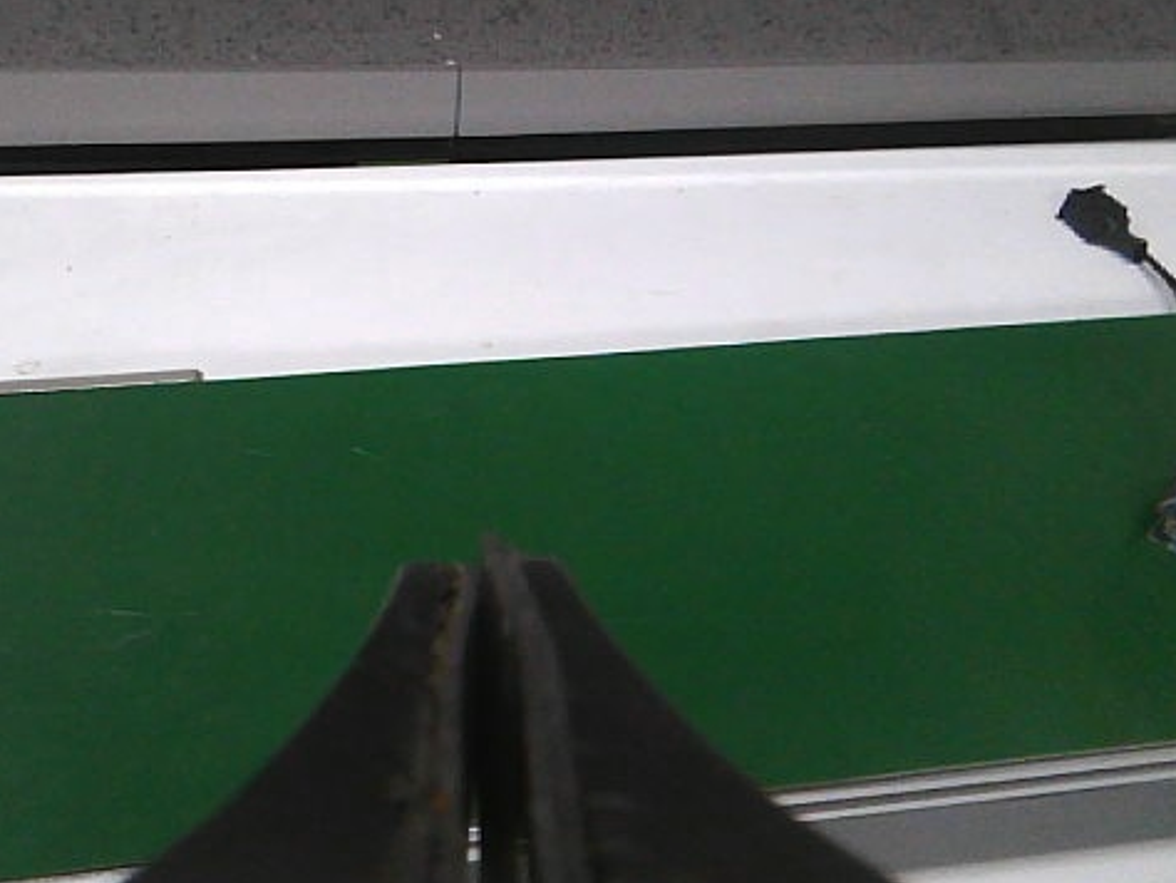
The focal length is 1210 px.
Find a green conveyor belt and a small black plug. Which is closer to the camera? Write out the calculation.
Green conveyor belt: pixel (869, 551), depth ≈ 35.4 cm
Small black plug: pixel (1090, 212), depth ≈ 55.6 cm
Comparison: 35.4 < 55.6
Answer: green conveyor belt
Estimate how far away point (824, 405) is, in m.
0.391
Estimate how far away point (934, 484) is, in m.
0.372
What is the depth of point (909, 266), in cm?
54.0
